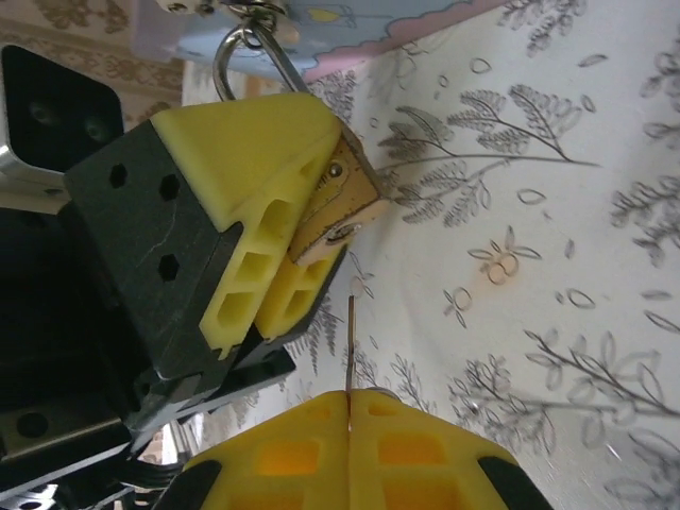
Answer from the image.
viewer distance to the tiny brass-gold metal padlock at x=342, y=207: 9.9 cm.
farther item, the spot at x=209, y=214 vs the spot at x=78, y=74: The spot at x=78, y=74.
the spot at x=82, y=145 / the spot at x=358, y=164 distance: 10.3 cm.
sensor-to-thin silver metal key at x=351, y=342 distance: 14.8 cm.
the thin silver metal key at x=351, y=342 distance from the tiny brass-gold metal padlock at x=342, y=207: 6.5 cm.
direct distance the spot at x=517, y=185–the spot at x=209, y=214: 6.7 cm.
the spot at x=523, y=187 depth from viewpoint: 9.0 cm.
